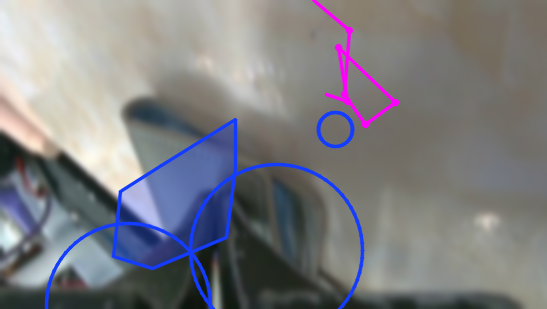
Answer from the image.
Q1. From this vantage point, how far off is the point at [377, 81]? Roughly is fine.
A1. 9 centimeters.

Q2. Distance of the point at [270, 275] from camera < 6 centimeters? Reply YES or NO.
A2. NO.

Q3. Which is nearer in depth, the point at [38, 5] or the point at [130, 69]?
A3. The point at [130, 69].

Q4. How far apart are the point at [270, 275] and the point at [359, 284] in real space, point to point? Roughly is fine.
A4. 7 centimeters.

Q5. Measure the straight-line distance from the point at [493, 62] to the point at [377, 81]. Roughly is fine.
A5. 2 centimeters.

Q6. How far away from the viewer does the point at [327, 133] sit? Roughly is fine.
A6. 11 centimeters.

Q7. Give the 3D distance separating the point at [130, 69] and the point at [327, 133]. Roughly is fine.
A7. 9 centimeters.

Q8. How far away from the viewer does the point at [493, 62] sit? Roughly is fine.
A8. 7 centimeters.

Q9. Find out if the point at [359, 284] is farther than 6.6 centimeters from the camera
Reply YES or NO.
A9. YES.

